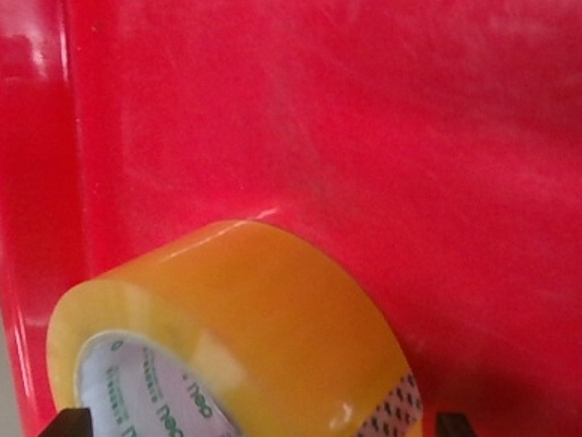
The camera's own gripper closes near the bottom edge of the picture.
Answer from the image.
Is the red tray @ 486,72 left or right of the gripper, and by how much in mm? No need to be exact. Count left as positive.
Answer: -49
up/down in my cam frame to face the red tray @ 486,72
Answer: up
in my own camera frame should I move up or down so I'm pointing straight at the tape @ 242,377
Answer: up
